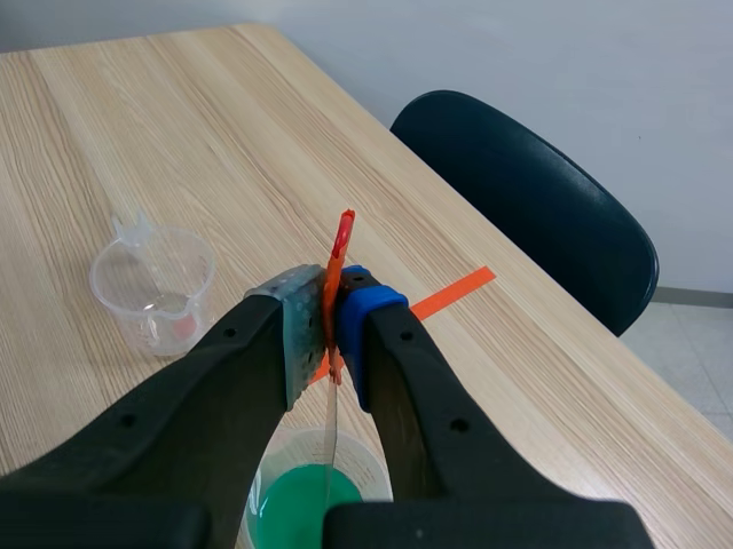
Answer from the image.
| camera-to-point at <96, 54> distance | 67.6 cm |
| farther target (the point at <330, 117>, the point at <33, 299>) | the point at <330, 117> |
| the point at <598, 467> depth estimate | 41.1 cm |
| lens-to-point at <479, 253> distance | 55.7 cm |
